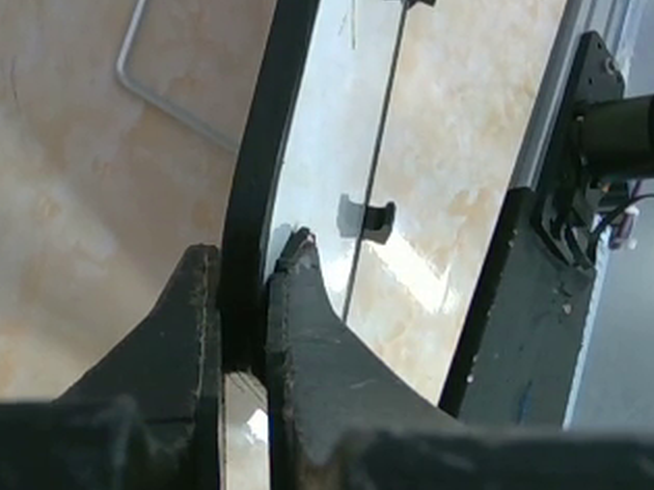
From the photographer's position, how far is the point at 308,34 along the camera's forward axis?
11.5 centimetres

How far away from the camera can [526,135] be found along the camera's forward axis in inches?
23.92

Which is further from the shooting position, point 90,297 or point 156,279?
point 156,279

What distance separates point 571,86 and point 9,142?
477mm

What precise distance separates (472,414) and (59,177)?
316 mm

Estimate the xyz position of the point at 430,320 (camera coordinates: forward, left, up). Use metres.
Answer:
(0.498, -0.060, -0.044)

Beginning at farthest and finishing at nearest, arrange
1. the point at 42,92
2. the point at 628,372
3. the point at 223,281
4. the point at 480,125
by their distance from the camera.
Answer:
the point at 628,372 > the point at 480,125 > the point at 42,92 > the point at 223,281

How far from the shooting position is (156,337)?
9.5cm

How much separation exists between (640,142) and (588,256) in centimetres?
9.7

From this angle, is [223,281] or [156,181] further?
[156,181]

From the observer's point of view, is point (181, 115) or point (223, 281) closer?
point (223, 281)

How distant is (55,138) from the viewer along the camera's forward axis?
303mm

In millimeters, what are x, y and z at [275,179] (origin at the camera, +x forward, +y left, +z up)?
(109, 7, 9)

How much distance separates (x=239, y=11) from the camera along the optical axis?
38.0cm

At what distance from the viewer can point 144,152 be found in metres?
0.336

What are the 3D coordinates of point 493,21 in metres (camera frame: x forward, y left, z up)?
(0.570, -0.116, 0.157)

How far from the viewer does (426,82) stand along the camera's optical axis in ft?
1.653

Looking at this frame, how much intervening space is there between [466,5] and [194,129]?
265mm

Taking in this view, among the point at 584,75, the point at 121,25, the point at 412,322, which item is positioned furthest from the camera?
the point at 584,75

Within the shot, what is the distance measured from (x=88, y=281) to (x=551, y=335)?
15.01 inches

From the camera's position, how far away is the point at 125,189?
1.078 ft

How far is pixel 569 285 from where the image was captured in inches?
24.58

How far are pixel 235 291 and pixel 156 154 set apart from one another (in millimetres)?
247
